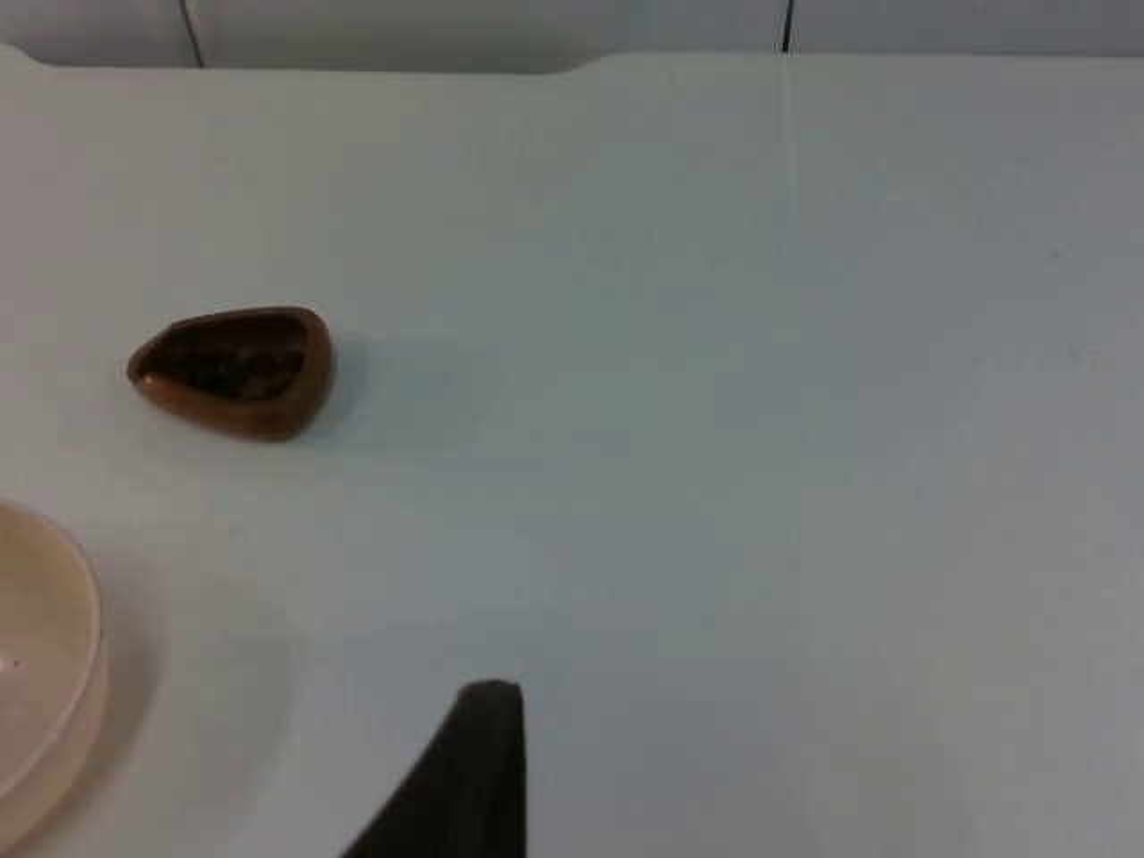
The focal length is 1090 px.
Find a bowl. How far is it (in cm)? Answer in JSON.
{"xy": [54, 653], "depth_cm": 43.5}
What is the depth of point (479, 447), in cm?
51.1
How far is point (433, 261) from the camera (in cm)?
59.7
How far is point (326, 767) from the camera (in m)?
0.411
